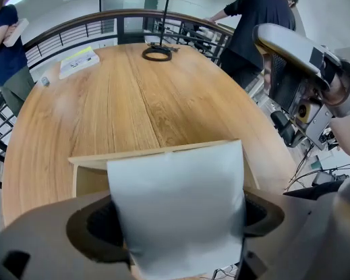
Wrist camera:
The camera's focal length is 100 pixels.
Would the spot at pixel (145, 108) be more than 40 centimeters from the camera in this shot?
nope
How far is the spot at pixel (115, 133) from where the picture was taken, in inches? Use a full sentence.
The spot at pixel (115, 133) has a depth from the camera of 7.7 inches.
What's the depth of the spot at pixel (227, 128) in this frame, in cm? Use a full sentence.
Measured from the camera, the spot at pixel (227, 128) is 25.9 centimeters away.
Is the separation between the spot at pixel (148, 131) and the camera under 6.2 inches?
nope
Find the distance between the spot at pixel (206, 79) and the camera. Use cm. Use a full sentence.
The depth of the spot at pixel (206, 79) is 37.1 centimeters.
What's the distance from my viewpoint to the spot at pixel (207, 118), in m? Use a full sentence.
The spot at pixel (207, 118) sits 0.260 meters from the camera.
